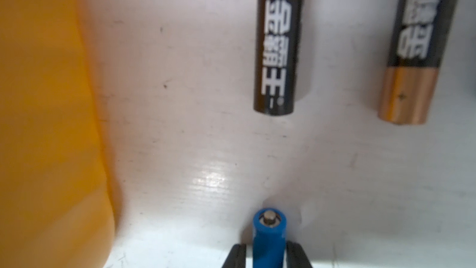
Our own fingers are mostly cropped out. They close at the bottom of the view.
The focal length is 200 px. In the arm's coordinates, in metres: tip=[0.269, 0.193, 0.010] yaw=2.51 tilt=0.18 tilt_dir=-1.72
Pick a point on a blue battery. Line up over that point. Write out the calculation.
Blue battery: pixel (270, 221)
Where the gripper would land: (264, 254)
Error right in the image ≈ 0.004 m
Error up in the image ≈ 0.024 m
Image right, in the arm's axes = (cos(yaw), sin(yaw)) = (cos(2.51), sin(2.51)) = (-0.807, 0.590)
Image up, in the arm's axes = (-sin(yaw), cos(yaw)) = (-0.590, -0.807)
Move = error right × image right + error up × image up = 0.004 × (-0.807, 0.590) + 0.024 × (-0.590, -0.807) = (-0.017, -0.017) m
Goal = tip + move = (0.269, 0.193) + (-0.017, -0.017) = (0.252, 0.176) m
Distance to move = √((-0.017)² + (-0.017)²) = 0.024 m
Lined up to begin with (within 0.02 m)? 0.024 ≥ 0.02, so no
